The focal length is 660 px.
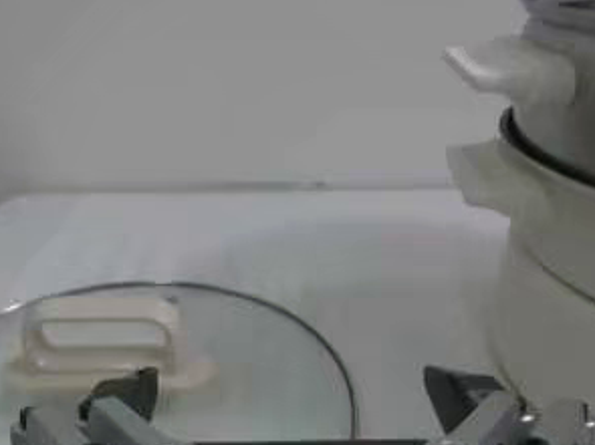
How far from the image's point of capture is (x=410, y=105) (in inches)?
27.05

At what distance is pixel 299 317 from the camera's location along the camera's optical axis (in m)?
0.482

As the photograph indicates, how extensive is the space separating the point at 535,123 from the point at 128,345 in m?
0.243

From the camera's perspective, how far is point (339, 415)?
1.256 ft

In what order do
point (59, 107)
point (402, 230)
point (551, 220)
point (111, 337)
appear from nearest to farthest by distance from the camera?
1. point (551, 220)
2. point (111, 337)
3. point (402, 230)
4. point (59, 107)

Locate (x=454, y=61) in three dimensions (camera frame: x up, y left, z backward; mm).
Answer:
(82, -80, -344)

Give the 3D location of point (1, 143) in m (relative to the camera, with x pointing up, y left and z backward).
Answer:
(0.083, 0.315, -0.684)

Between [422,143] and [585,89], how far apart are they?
41.0cm

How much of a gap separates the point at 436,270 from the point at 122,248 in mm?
271

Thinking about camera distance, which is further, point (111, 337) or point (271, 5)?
point (271, 5)

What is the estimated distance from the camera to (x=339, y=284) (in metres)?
0.527

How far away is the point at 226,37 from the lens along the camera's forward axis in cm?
65.1

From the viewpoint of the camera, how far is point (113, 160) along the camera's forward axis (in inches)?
27.44

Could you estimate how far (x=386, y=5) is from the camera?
0.645 metres

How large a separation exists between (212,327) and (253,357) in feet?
0.149

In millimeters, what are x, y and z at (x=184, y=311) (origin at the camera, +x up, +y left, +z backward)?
(-64, 82, -476)

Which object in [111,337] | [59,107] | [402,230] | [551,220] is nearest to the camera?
[551,220]

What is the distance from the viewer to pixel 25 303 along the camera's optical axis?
495 mm

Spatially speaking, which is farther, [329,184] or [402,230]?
[329,184]

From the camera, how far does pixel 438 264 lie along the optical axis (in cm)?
55.7

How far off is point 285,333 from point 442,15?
37.1 cm

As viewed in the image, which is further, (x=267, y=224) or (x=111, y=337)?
(x=267, y=224)

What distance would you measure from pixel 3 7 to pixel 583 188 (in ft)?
1.851
